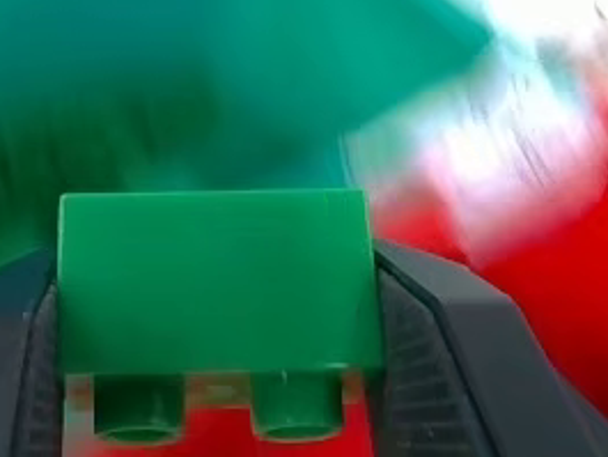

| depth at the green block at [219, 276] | 91 mm. |
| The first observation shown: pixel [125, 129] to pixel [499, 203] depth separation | 61 mm. |
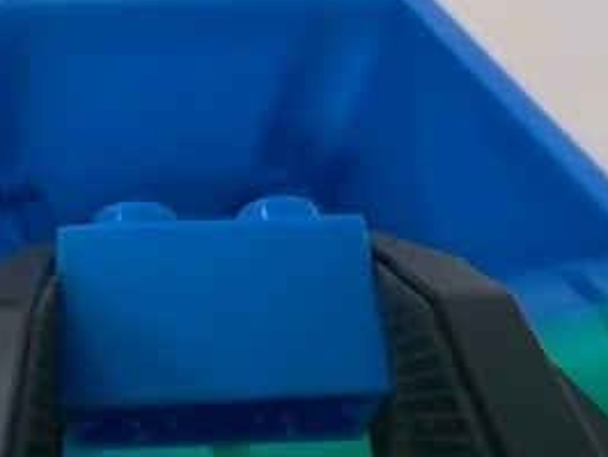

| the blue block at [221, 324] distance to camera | 85 mm. |
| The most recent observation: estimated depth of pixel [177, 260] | 87 mm. |
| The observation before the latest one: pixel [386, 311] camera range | 91 mm. |
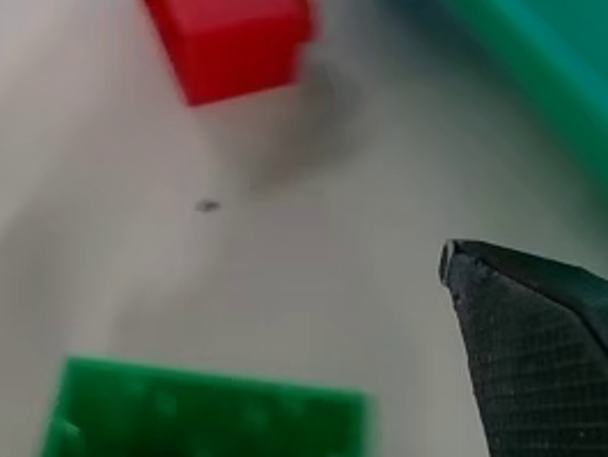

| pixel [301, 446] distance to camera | 99 mm. |
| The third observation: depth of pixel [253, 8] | 144 mm. |
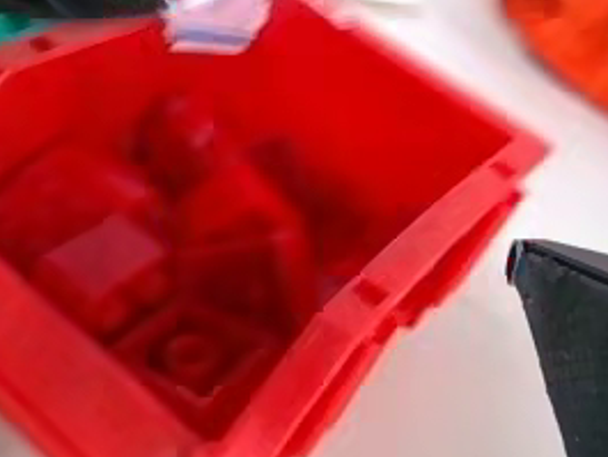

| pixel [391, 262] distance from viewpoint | 229 mm. |
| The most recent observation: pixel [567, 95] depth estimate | 539 mm. |
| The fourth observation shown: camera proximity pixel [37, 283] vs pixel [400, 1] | Pixel [37, 283]. |
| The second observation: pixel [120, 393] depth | 82 mm. |
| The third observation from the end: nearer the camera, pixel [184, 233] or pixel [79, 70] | Pixel [184, 233]. |
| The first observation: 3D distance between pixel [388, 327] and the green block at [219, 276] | 17 mm. |
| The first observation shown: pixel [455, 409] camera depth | 71 mm. |
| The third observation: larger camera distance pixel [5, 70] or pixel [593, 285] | Pixel [5, 70]. |
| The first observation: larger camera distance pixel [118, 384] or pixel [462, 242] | Pixel [462, 242]. |
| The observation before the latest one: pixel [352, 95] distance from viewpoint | 160 mm. |
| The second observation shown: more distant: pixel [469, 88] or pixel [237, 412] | Pixel [469, 88]. |
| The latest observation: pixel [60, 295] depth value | 222 mm. |
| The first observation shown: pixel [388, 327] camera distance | 90 mm. |
